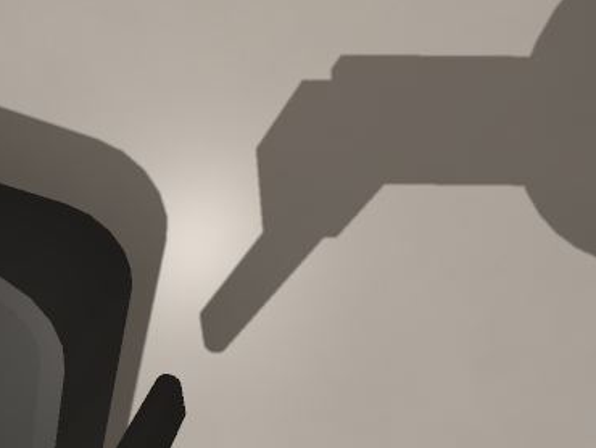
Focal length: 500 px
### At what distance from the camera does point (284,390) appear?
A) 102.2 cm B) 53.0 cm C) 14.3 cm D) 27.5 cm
C)

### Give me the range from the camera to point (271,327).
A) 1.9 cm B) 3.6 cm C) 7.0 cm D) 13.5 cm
D)

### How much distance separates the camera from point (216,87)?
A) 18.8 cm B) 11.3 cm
B)

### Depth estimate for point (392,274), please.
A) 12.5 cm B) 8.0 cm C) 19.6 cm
A)

